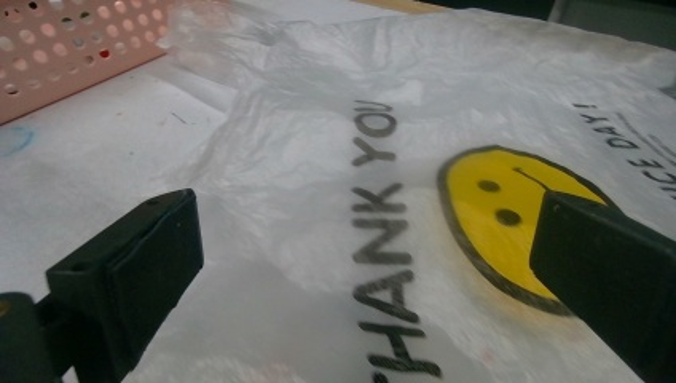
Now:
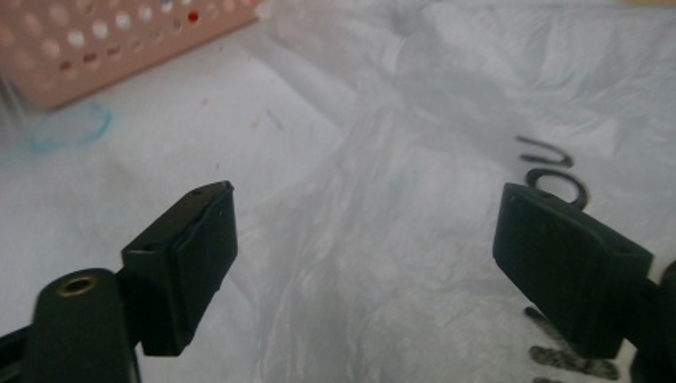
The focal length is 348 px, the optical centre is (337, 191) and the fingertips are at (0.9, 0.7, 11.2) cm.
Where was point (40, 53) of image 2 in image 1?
out of view
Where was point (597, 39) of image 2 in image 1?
[404, 35]
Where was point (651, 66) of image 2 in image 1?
[440, 48]
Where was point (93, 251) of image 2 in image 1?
[22, 223]
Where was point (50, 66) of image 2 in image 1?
out of view
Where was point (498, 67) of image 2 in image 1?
[344, 61]
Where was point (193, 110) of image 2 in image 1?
[109, 120]
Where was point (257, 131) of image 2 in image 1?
[164, 127]
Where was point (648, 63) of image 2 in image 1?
[437, 46]
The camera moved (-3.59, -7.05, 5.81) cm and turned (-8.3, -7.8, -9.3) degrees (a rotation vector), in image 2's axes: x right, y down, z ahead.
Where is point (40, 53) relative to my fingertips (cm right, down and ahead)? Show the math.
Same point in image 1: out of view, so can't triangulate
Estimated depth ~ 20.6 cm
Right of the camera = (x - centre x) * depth / focal length = (40 - 337) * 20.6 / 348 = -17.6 cm
Down from the camera = (y - centre y) * depth / focal length = (53 - 191) * 20.6 / 348 = -8.2 cm
From the fingertips = (right, down, depth) - fingertips = (-17.6, -8.2, 20.6) - (0.9, 0.7, 11.2) = (-18.5, -8.9, 9.4) cm
Between the fingers? no
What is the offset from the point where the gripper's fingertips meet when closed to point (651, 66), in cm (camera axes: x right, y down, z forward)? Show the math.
Same point in image 1: (440, 48)
Lens distortion: small
Without the rotation = (440, 48) rotated by (8.3, 7.8, 9.3) degrees = (534, 0)
Parallax in x = 534 - 651 = -117 px
Pixels from centre = 534 - 337 = 197 px
Depth = (focal length * move right - pixels from centre * move ahead) / parallax = (348 * (-3.59) - 197 * 5.81) / (-117) = (-1249.32 - 1144.57) / (-117) = -2393.89 / (-117) = 20.5 cm
Right of the camera ~ 18.7 cm
Down from the camera ~ -7.4 cm
From the fingertips = (right, down, depth) - fingertips = (18.7, -7.4, 20.5) - (0.9, 0.7, 11.2) = (17.8, -8.1, 9.3) cm
Between the fingers? no
